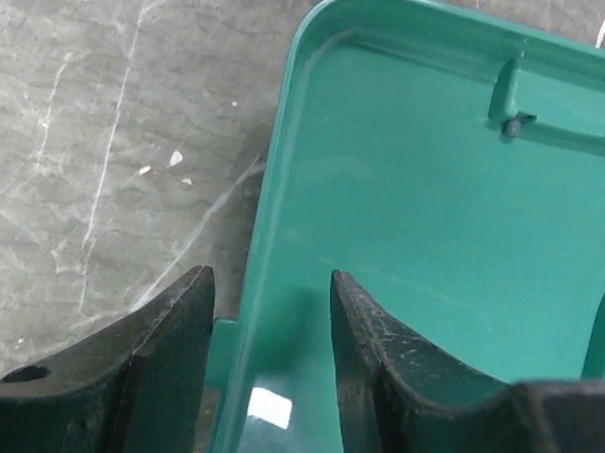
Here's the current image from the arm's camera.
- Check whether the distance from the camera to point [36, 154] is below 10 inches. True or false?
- True
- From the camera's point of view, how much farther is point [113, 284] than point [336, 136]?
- Approximately 1.8 inches
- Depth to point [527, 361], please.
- Approximately 7.0 inches
